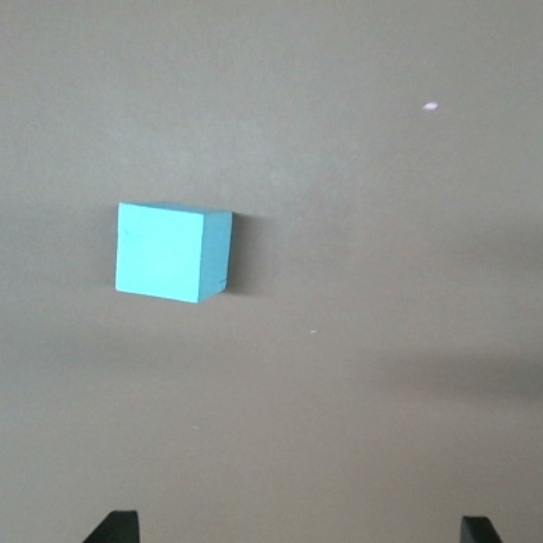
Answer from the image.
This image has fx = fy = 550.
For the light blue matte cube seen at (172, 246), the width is 77 millimeters.
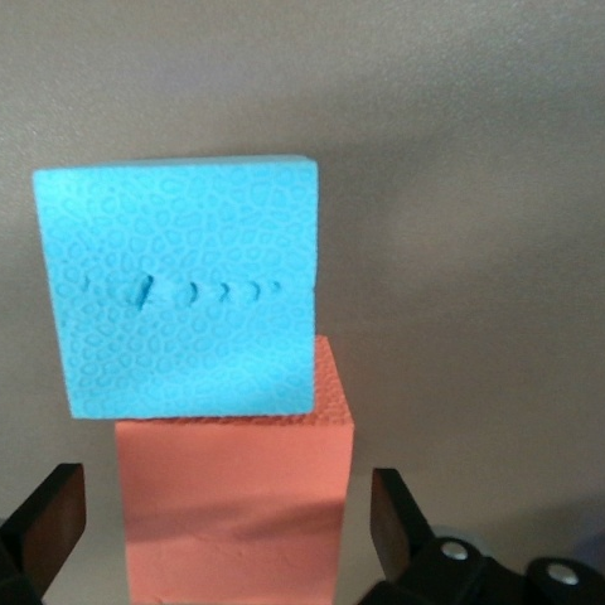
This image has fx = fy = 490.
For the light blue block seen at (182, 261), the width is 58 millimeters.
